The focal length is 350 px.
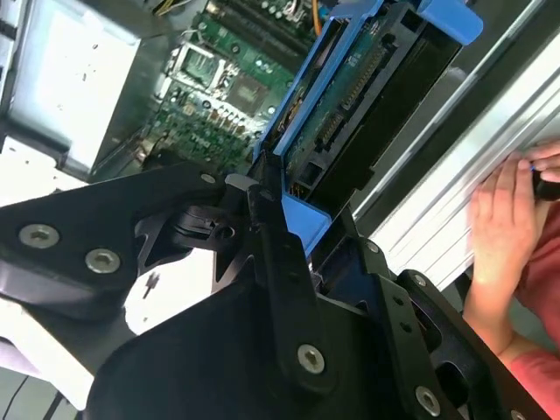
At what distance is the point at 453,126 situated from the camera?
283mm

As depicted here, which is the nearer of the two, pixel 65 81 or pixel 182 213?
pixel 182 213

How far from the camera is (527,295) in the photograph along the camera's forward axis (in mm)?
710

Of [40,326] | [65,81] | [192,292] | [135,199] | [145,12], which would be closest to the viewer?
[40,326]

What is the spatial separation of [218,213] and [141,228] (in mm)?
24

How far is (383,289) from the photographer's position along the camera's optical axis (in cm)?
9.5

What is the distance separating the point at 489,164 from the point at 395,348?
0.50m

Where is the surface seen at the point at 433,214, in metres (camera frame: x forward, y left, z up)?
(0.529, -0.237, -0.010)

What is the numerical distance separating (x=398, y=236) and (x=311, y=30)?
13.12 inches

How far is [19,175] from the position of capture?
314mm

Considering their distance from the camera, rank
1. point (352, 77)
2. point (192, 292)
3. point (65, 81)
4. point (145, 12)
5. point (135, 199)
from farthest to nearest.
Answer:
point (192, 292)
point (145, 12)
point (65, 81)
point (352, 77)
point (135, 199)

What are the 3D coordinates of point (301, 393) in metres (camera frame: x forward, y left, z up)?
(0.058, -0.004, -0.031)

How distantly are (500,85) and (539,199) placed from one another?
271 millimetres

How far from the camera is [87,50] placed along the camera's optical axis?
0.27m

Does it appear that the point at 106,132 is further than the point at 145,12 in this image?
No

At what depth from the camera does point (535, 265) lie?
66.8 cm

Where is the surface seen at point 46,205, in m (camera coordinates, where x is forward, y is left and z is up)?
(0.072, 0.049, 0.001)

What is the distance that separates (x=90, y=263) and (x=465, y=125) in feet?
0.98

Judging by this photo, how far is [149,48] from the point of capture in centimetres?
29.9

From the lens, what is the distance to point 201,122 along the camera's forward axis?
0.44m

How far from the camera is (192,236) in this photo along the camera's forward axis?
105 mm

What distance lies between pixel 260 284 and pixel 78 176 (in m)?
0.30
